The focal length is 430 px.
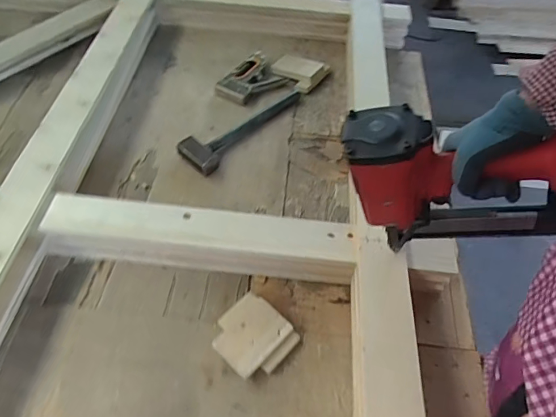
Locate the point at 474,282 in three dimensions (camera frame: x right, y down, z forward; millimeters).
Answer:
(649, 244, 1413)

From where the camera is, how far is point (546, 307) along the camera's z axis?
338 mm

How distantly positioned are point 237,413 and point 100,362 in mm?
204

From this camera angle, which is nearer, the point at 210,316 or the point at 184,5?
the point at 210,316

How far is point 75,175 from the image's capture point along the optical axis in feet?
2.39

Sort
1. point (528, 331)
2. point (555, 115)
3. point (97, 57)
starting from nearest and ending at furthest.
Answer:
point (528, 331) < point (555, 115) < point (97, 57)

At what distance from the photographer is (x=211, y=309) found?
649 millimetres

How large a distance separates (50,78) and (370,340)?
0.88 meters

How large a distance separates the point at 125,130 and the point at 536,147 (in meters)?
0.71

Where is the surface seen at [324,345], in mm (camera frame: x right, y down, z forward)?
(68, 202, 632)

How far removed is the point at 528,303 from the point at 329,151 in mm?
551

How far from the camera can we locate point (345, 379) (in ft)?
1.97

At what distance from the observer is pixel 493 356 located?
630mm

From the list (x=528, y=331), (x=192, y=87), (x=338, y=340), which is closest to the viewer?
(x=528, y=331)

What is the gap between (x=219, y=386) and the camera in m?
0.59

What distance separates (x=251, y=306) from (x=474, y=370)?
0.34 meters

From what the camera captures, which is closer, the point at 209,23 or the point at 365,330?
the point at 365,330

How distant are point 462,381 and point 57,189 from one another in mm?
685

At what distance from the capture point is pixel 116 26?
937 millimetres

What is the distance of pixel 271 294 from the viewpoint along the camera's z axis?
0.69 meters

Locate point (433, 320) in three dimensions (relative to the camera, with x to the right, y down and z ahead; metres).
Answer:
(0.240, 0.174, 0.662)

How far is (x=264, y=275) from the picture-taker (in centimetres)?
68.8

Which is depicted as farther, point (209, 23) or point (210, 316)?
point (209, 23)
